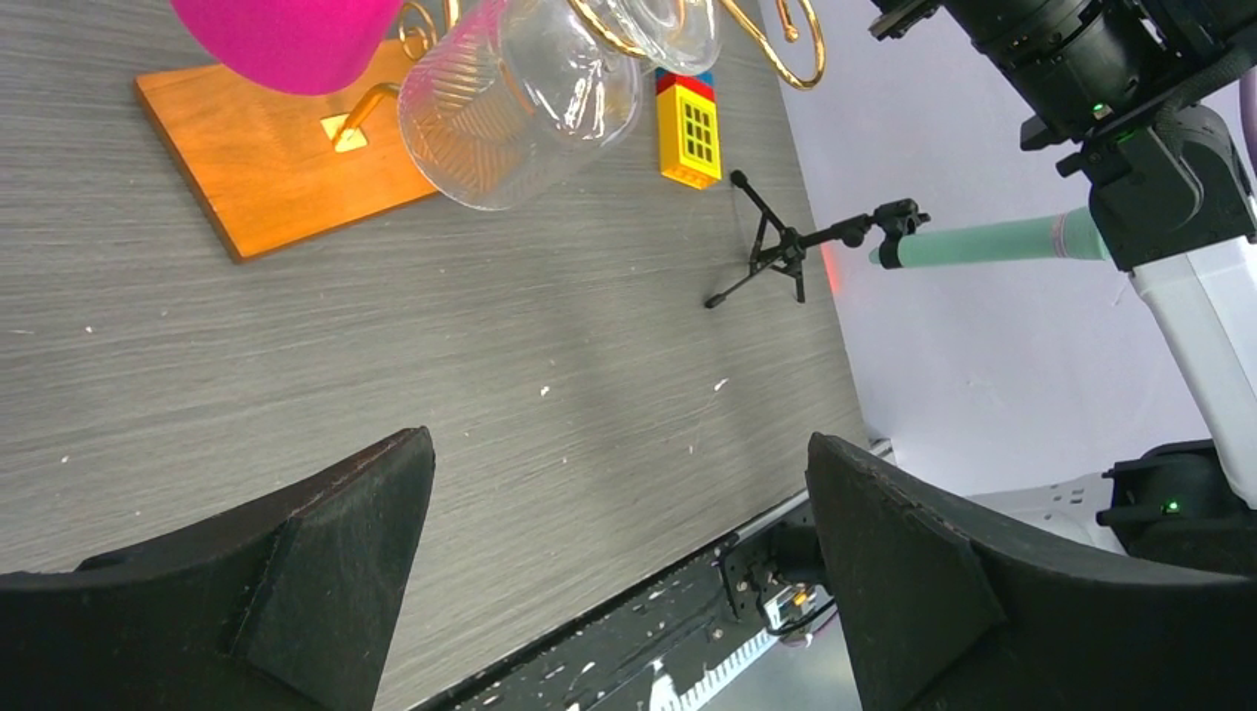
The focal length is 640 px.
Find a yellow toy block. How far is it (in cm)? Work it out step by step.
Pixel: (687, 110)
Endpoints: (686, 87), (691, 186)
Apparent size = sqrt((691 - 686)^2 + (186 - 87)^2) = 99 px
Physical size ≈ 10.8 cm
Depth = focal length * physical size / apparent size = 640 * 10.8 / 99 = 69.8 cm
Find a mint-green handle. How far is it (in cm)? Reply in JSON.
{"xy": [1062, 236], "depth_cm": 49.7}
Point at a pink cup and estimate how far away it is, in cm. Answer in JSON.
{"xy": [298, 45], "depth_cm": 24.5}
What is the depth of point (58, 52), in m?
0.37
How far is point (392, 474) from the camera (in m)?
0.12
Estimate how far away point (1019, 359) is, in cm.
78.6
